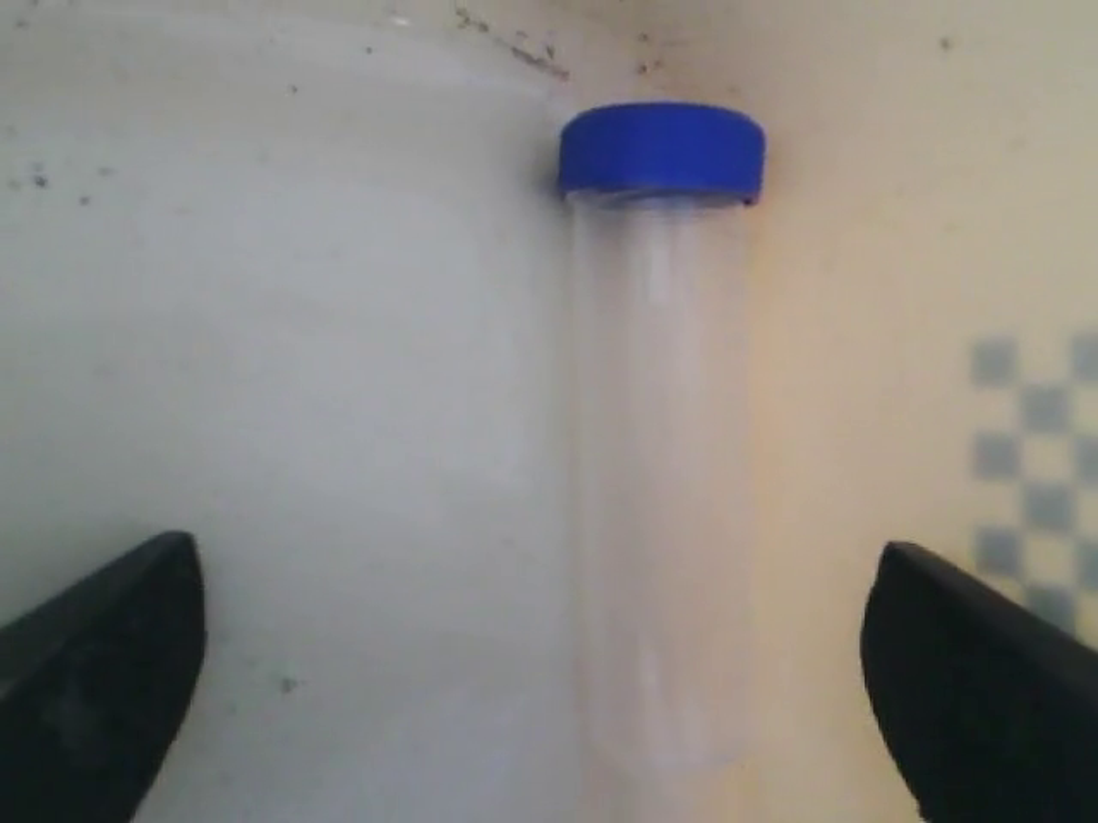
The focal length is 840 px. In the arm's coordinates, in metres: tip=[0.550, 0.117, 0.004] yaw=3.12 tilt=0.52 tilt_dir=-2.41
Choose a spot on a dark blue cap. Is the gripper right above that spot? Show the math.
Dark blue cap: pixel (654, 150)
Spot straight below the gripper: (513, 579)
Offset right in the picture ≈ 0.012 m
Offset up in the picture ≈ 0.064 m
Picture right, in the arm's axes = (cos(yaw), sin(yaw)) = (cos(3.12), sin(3.12)) = (-1.000, 0.022)
Picture up, in the arm's axes = (-sin(yaw), cos(yaw)) = (-0.022, -1.000)
Move = offset right × picture right + offset up × picture up = 0.012 × (-1.000, 0.022) + 0.064 × (-0.022, -1.000) = (-0.013, -0.064) m
New position = tip + move = (0.550, 0.117) + (-0.013, -0.064) = (0.537, 0.053) m
Distance to move = √((-0.013)² + (-0.064)²) = 0.065 m
Lined up (within 0.02 m)? 0.065 ≥ 0.02, so no
